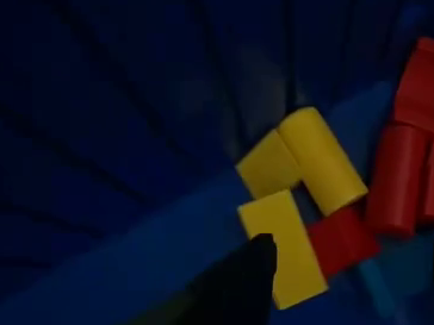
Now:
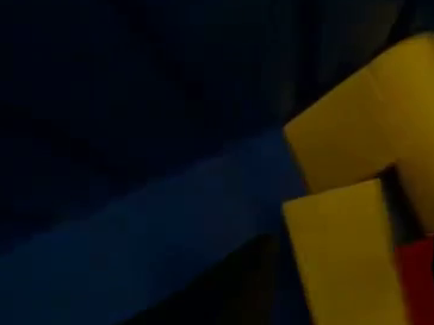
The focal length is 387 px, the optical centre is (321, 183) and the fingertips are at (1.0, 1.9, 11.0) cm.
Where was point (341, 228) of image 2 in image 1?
[272, 217]
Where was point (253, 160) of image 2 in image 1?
[219, 187]
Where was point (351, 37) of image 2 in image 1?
[262, 112]
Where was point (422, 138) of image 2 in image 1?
[311, 163]
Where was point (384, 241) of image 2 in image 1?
[299, 223]
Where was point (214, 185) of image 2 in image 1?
[197, 204]
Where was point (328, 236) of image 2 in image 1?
[266, 223]
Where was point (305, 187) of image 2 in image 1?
[252, 198]
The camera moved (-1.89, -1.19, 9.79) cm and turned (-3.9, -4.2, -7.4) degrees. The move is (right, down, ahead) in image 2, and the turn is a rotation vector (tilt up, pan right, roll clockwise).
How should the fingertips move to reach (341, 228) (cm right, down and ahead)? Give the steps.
In image 1: (272, 217)
Lens distortion: small
With the camera's turn undone = (272, 217) rotated by (3.9, 4.2, 7.4) degrees = (298, 186)
Parallax in x = 298 − 341 = -43 px
Pixels from centre = 298 − 321 = -23 px
Depth = (focal length × move right − pixels from centre × move ahead) / parallax = (387 × (-1.89) − (-23) × 9.79) / (-43) = (-731.43 − (-225.17)) / (-43) = -506.26 / (-43) = 11.8 cm
Right of the camera = (x − centre x) × depth / focal length = (341 − 321) × 11.8 / 387 = 0.6 cm
Down from the camera = (y − centre y) × depth / focal length = (228 − 183) × 11.8 / 387 = 1.4 cm
From the fingertips = (right, down, depth) − fingertips = (0.6, 1.4, 11.8) − (1.0, 1.9, 11.0) = (-0.4, -0.5, 0.8) cm
If I closed now, would that point be between the fingertips? maybe
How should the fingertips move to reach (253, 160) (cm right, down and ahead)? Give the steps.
In image 1: (219, 187)
Lens distortion: small
With the camera's turn undone = (219, 187) rotated by (3.9, 4.2, 7.4) degrees = (251, 150)
Parallax in y = 150 − 160 = -10 px
Pixels from centre = 150 − 183 = -33 px
Depth = (focal length × move down − pixels from centre × move ahead) / parallax = (387 × (-1.19) − (-33) × 9.79) / (-10) = (-460.53 − (-323.07)) / (-10) = -137.46 / (-10) = 13.7 cm
Right of the camera = (x − centre x) × depth / focal length = (253 − 321) × 13.7 / 387 = -2.4 cm
Down from the camera = (y − centre y) × depth / focal length = (160 − 183) × 13.7 / 387 = -0.8 cm
From the fingertips = (right, down, depth) − fingertips = (-2.4, -0.8, 13.7) − (1.0, 1.9, 11.0) = (-3.4, -2.7, 2.7) cm
If I closed now, would that point be between the fingertips? no
